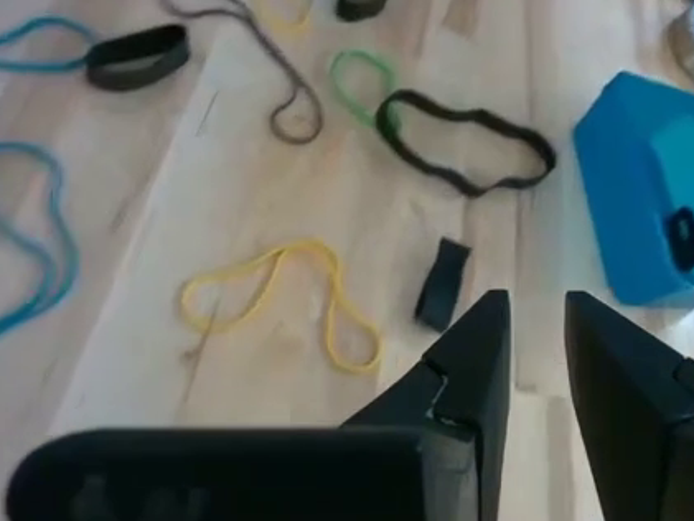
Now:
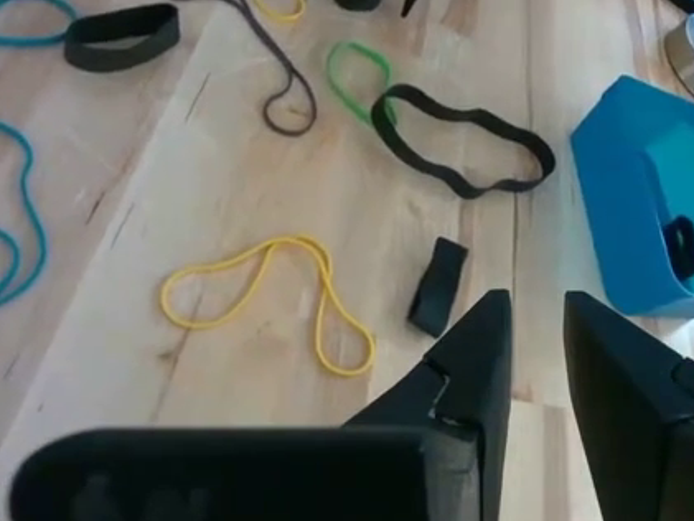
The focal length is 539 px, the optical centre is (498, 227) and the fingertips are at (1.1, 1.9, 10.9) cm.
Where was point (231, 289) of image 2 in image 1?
[246, 292]
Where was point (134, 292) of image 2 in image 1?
[157, 298]
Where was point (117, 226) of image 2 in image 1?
[140, 238]
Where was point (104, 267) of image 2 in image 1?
[130, 276]
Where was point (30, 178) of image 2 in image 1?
[60, 196]
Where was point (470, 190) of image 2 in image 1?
[473, 189]
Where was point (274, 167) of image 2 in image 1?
[283, 175]
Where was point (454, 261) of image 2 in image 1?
[457, 260]
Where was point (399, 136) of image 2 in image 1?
[402, 139]
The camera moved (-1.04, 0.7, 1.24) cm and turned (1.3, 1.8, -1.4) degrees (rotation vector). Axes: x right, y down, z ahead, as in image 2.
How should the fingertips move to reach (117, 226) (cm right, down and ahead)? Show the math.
Match in image 1: (140, 238)
Lens distortion: small
Corrected for the turn = (140, 238) rotated by (-1.3, -1.8, 1.4) degrees = (115, 241)
Shift in y = 241 - 226 = 15 px
Pixels from centre = 241 - 227 = 14 px
Depth = (focal length · move down - pixels from centre · move ahead) / shift = (539 · 0.7 - 14 · 1.24) / 15 = (377.3 - 17.36) / 15 = 359.94 / 15 = 24.0 cm
Right of the camera ≈ -17.2 cm
Down from the camera ≈ 0.0 cm
Offset = (right, down, depth) - fingertips = (-17.2, 0.0, 24.0) - (1.1, 1.9, 10.9) = (-18.3, -1.9, 13.1) cm
If I closed now, would that point be between the fingertips? no
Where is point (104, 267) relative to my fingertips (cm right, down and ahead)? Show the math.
Match in image 1: (130, 276)
Lens distortion: small
Corrected for the turn = (130, 276) rotated by (-1.3, -1.8, 1.4) degrees = (103, 280)
Shift in y = 280 - 267 = 13 px
Pixels from centre = 280 - 227 = 53 px
Depth = (focal length · move down - pixels from centre · move ahead) / shift = (539 · 0.7 - 53 · 1.24) / 13 = (377.3 - 65.72) / 13 = 311.58 / 13 = 24.0 cm
Right of the camera ≈ -17.8 cm
Down from the camera ≈ 1.8 cm
Offset = (right, down, depth) - fingertips = (-17.8, 1.8, 24.0) - (1.1, 1.9, 10.9) = (-18.9, -0.1, 13.1) cm
If I closed now, would that point be between the fingertips? no
